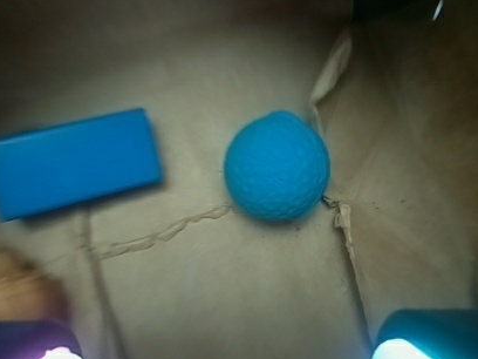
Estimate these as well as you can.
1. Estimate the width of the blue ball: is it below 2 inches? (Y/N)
Y
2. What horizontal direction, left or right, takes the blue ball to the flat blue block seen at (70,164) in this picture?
Left
